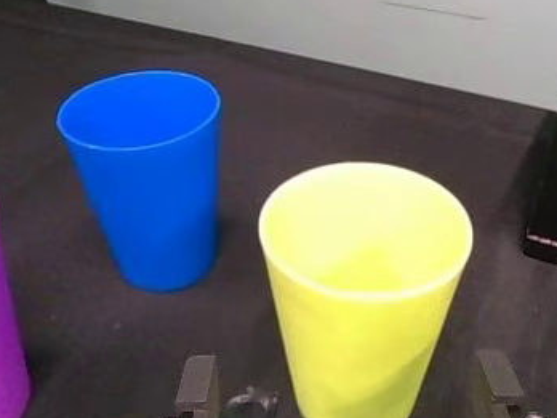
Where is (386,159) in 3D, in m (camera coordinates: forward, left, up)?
(0.362, -0.063, 0.029)

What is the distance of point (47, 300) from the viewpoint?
0.925 feet

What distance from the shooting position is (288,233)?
0.206 metres

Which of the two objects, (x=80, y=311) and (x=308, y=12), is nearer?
(x=80, y=311)

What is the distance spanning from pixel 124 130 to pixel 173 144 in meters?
0.060

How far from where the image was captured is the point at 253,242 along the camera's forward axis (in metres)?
0.309

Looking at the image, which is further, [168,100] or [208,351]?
[168,100]

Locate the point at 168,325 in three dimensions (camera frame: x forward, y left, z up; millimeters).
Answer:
(267, 46, -49)

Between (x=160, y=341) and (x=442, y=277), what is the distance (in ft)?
0.443

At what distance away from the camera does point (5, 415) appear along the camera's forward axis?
0.224 metres

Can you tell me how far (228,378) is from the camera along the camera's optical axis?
0.245 m

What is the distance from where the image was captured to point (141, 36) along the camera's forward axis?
515 millimetres

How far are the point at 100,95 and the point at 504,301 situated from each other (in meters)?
0.196

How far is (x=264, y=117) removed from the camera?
0.404 m

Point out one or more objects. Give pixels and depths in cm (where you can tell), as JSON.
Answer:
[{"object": "yellow-green cup", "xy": [364, 295]}, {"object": "blue cup", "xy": [148, 175], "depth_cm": 23.4}]

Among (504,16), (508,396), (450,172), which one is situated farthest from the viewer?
(504,16)

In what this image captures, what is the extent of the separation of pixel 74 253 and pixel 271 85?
0.193 meters

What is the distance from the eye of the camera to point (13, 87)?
0.446m
